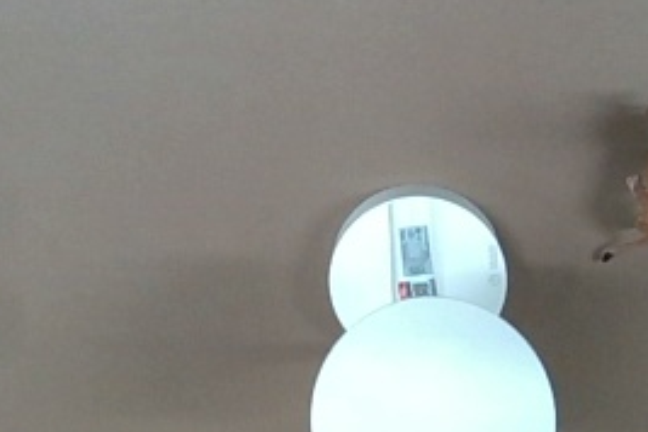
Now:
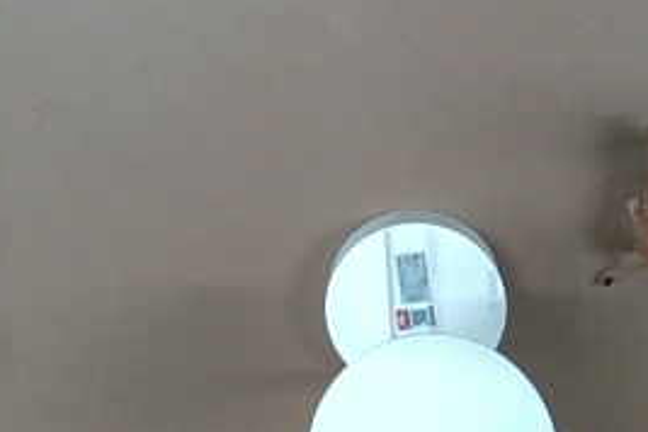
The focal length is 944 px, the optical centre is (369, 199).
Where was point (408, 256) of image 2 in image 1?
[411, 229]
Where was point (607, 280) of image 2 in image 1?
[606, 255]
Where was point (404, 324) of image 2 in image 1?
[405, 295]
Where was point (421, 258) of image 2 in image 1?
[423, 231]
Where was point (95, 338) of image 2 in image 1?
[103, 308]
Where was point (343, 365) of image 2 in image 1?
[343, 331]
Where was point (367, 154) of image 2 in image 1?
[372, 129]
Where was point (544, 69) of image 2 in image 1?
[547, 47]
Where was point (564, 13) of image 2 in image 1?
out of view
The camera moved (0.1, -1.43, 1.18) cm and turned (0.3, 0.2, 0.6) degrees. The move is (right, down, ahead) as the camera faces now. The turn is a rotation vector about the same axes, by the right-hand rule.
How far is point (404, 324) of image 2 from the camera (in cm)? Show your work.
In image 1: (405, 295)
Lens distortion: small
With the camera's turn undone = (405, 295) rotated by (-0.3, -0.2, -0.6) degrees = (403, 300)
Disparity in y = 300 - 324 = -24 px
Pixels from centre = 300 - 199 = 101 px
Depth = (focal length × move down - pixels from centre × move ahead) / disparity = (944 × (-1.43) - 101 × 1.18) / (-24) = (-1349.92 - 119.18) / (-24) = -1469.1 / (-24) = 61.2 cm
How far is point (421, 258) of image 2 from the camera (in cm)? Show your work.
In image 1: (423, 231)
Lens distortion: small
With the camera's turn undone = (423, 231) rotated by (-0.3, -0.2, -0.6) degrees = (420, 235)
Disparity in y = 235 - 258 = -23 px
Pixels from centre = 235 - 199 = 36 px
Depth = (focal length × move down - pixels from centre × move ahead) / disparity = (944 × (-1.43) - 36 × 1.18) / (-23) = (-1349.92 - 42.48) / (-23) = -1392.4 / (-23) = 60.5 cm
